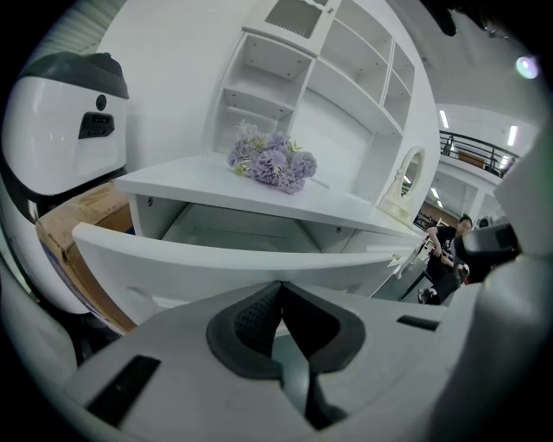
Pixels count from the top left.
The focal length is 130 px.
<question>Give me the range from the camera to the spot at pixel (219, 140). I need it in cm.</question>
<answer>52.8</answer>
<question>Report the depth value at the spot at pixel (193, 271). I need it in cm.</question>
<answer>8.9</answer>
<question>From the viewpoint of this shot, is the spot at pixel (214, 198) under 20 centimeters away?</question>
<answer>Yes.</answer>
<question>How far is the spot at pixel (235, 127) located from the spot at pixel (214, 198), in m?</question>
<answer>0.630</answer>
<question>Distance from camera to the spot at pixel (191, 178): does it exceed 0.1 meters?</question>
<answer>Yes.</answer>
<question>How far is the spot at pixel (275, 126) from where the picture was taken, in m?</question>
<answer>0.591</answer>
